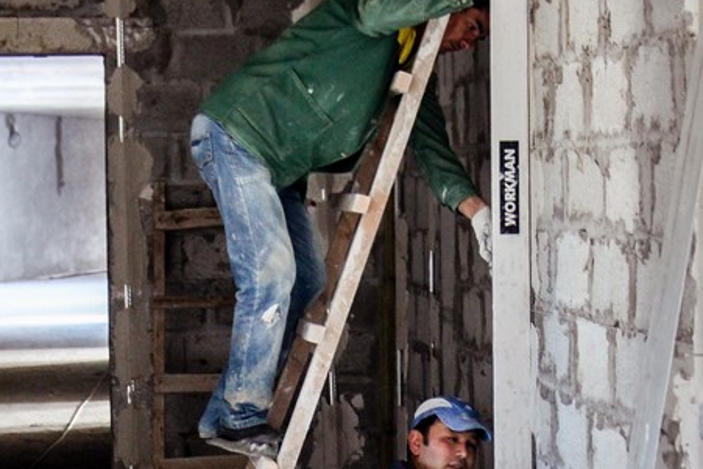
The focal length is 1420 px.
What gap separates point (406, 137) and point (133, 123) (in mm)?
1842

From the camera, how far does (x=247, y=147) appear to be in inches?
151

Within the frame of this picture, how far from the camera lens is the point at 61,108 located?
18860 millimetres

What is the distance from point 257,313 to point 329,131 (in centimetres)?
53

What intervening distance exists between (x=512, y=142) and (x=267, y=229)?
72 cm

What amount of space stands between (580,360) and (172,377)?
6.80ft

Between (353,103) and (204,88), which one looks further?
(204,88)

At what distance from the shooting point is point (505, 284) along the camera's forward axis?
3541 millimetres

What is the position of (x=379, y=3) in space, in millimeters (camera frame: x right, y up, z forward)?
(69, 570, 3496)

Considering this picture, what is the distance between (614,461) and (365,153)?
1.20 metres

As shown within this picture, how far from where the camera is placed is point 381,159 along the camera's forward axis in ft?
11.9

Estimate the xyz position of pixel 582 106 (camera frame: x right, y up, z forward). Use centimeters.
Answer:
(53, 30, 329)

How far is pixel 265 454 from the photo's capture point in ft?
12.2

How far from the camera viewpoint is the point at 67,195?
66.2 ft

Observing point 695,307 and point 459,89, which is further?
point 459,89

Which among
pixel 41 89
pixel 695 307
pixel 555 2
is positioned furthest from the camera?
pixel 41 89

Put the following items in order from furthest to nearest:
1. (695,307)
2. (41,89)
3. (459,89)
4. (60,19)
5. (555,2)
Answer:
(41,89), (60,19), (459,89), (555,2), (695,307)

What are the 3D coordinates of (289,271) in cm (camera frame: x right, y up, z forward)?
(-17, -10, 383)

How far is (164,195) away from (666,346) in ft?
8.95

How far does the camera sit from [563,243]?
3406 mm

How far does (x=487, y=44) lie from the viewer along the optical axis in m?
4.02

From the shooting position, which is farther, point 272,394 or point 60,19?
point 60,19

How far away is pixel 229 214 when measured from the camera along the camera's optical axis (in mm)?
3859
